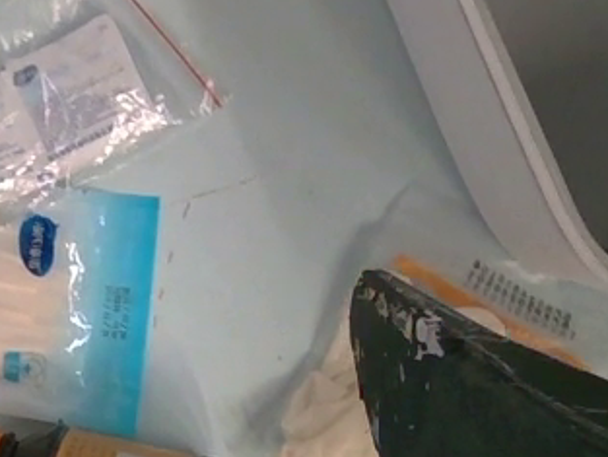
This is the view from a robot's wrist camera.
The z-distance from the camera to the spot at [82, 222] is 32.2 cm.
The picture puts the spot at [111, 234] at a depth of 32.4 cm.
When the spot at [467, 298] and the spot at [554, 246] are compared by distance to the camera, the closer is the spot at [554, 246].
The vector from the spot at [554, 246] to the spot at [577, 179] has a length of 6.1 cm.
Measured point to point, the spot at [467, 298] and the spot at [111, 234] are 13.5 cm apart.
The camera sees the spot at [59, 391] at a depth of 32.5 cm.
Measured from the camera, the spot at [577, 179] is 33.1 cm away.
